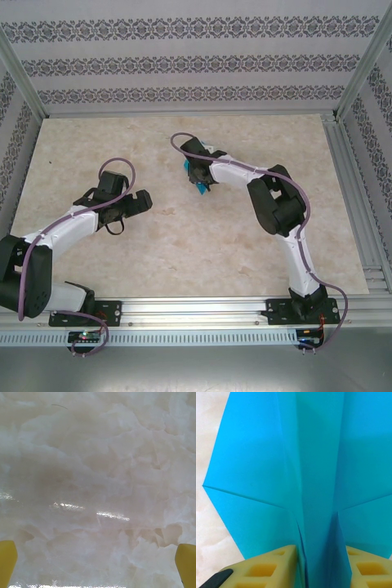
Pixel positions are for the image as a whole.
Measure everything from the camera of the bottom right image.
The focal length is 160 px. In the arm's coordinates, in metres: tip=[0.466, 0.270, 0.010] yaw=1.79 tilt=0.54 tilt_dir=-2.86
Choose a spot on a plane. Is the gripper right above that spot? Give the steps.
Plane: pixel (319, 473)
Where the gripper would land: (317, 552)
Error right in the picture ≈ 0.003 m
Error up in the picture ≈ 0.044 m
Picture right, in the arm's axes = (cos(yaw), sin(yaw)) = (cos(1.79), sin(1.79)) = (-0.217, 0.976)
Picture up, in the arm's axes = (-sin(yaw), cos(yaw)) = (-0.976, -0.217)
Move = error right × picture right + error up × picture up = 0.003 × (-0.217, 0.976) + 0.044 × (-0.976, -0.217) = (-0.044, -0.007) m
New position = tip + move = (0.466, 0.270) + (-0.044, -0.007) = (0.422, 0.263) m
Length of the move = √((-0.044)² + (-0.007)²) = 0.045 m
Lined up (within 0.02 m)? 0.045 ≥ 0.02, so no
